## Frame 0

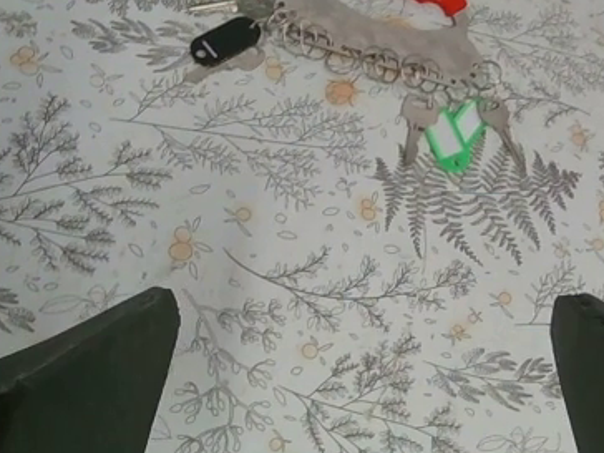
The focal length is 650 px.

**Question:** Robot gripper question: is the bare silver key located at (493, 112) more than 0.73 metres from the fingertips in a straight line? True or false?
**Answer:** False

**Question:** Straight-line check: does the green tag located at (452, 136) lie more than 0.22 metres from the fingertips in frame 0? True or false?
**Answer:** True

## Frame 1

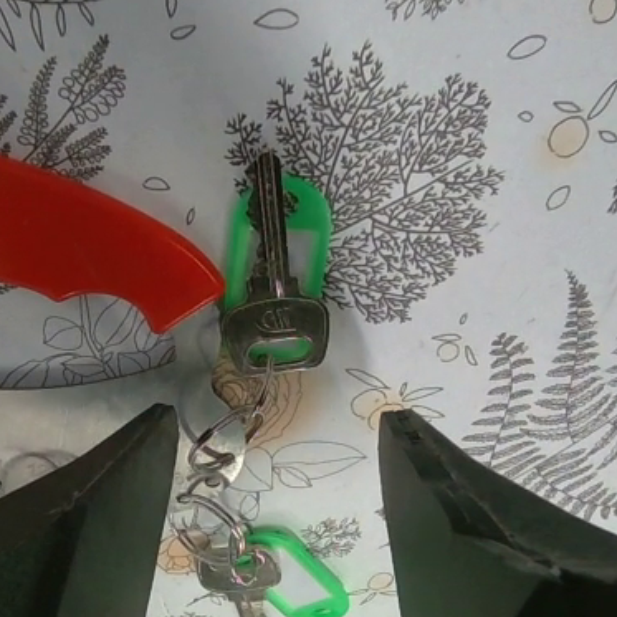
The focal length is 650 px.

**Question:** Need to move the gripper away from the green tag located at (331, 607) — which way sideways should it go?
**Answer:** left

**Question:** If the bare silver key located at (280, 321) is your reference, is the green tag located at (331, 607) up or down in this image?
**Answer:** down

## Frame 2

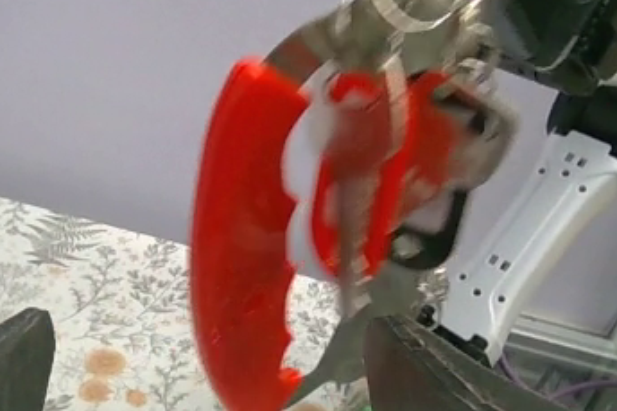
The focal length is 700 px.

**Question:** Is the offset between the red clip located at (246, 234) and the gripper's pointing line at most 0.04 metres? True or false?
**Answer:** True

